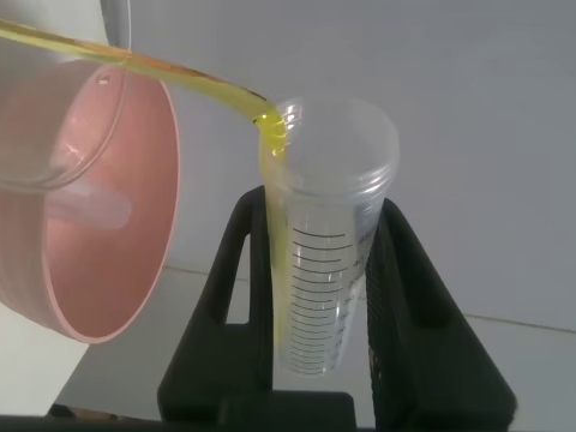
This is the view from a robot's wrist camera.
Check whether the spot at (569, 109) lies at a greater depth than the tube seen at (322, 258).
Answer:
Yes
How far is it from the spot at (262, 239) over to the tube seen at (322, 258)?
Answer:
distance from the spot at (262, 239) to the tube seen at (322, 258) is roughly 2 cm
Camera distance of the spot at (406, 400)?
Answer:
By my estimate, the spot at (406, 400) is 7 cm from the camera.
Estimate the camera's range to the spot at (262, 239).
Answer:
The photo places the spot at (262, 239) at a depth of 11 cm.
